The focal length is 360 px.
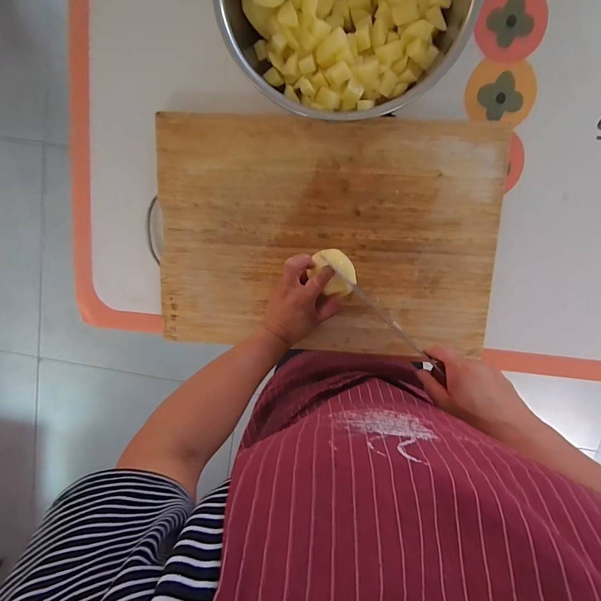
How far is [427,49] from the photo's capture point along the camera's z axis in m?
0.45

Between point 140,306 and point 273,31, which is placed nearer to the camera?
point 273,31

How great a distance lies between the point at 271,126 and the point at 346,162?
11.8 centimetres

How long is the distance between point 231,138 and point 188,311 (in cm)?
26.9

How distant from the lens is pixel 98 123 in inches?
21.44

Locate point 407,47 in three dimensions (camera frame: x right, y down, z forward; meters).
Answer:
(0.133, -0.315, 0.449)

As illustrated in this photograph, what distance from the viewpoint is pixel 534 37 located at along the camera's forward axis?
50.0cm

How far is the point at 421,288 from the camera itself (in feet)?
1.78

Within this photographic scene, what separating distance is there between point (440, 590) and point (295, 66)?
0.54m

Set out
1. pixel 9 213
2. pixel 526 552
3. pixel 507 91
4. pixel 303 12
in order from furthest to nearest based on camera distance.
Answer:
pixel 9 213 → pixel 507 91 → pixel 303 12 → pixel 526 552

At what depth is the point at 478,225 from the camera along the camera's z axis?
1.703ft

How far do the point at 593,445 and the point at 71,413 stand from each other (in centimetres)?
213.2

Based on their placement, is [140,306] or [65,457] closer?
[140,306]

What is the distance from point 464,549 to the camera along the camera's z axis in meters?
0.18

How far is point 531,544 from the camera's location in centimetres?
17.7

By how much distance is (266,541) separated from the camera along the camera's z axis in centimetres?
17.3

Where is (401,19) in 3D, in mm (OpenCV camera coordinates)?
(128, -357, 457)

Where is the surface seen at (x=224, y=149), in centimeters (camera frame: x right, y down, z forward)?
(-11.2, -22.2, 52.8)

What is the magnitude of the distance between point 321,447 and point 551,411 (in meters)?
1.59

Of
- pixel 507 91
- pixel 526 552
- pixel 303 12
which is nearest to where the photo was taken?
pixel 526 552

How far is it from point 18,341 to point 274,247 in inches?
58.64

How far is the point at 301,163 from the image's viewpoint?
52.0 cm

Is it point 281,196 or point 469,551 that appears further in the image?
point 281,196
